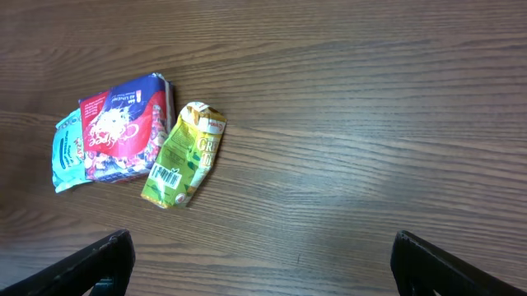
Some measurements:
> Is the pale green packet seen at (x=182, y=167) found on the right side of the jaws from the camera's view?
No
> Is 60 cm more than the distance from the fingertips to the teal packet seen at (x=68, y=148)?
Yes
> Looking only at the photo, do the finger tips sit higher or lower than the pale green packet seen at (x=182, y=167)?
Lower
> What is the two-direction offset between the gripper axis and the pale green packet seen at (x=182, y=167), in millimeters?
98 mm to the left, 88 mm down
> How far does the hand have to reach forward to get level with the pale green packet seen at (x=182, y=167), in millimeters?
About 215 mm
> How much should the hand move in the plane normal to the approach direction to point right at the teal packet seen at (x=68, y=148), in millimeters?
284 mm to the left, 93 mm down
